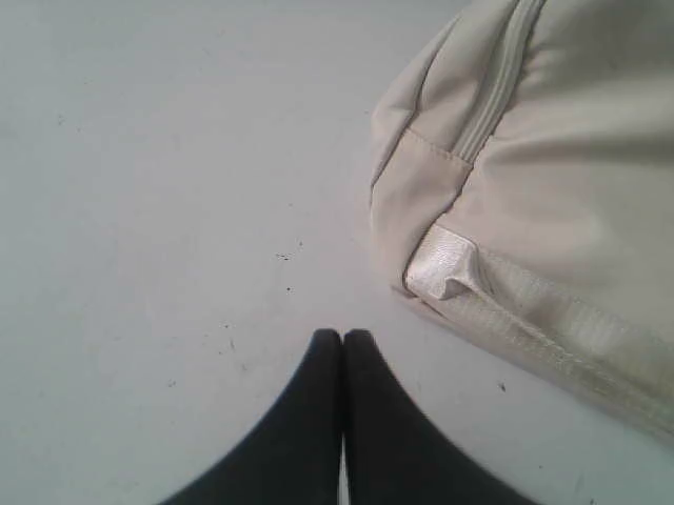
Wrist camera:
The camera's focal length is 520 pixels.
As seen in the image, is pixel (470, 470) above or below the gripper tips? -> below
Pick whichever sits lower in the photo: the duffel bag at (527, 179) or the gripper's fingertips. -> the gripper's fingertips
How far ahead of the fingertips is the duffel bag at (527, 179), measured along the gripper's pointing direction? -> roughly 150 mm
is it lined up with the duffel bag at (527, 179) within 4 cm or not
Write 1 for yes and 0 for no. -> 0
